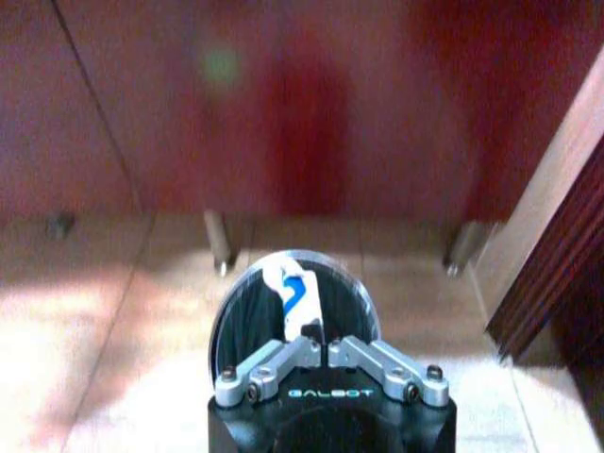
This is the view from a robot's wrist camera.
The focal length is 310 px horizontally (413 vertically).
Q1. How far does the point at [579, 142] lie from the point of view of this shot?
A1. 47.7cm.

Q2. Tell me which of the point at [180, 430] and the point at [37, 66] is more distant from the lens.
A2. The point at [180, 430].

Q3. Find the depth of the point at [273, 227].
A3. 90.2cm.

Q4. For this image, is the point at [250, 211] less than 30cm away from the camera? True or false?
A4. False.

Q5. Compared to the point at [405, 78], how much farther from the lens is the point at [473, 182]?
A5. 12.0cm.

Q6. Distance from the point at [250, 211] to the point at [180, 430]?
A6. 36.3cm.

